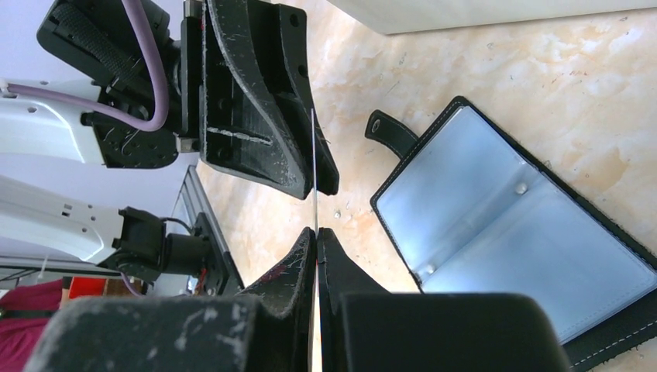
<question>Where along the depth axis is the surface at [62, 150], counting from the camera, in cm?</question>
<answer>about 28.3 cm</answer>
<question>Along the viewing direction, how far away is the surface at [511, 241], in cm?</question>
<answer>about 17.3 cm</answer>
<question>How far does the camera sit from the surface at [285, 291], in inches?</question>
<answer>about 3.1 in</answer>
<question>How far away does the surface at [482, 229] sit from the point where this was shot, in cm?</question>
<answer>about 18.8 cm</answer>
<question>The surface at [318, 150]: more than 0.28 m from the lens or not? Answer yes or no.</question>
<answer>no</answer>
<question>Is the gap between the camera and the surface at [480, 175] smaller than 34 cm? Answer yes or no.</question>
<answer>yes</answer>
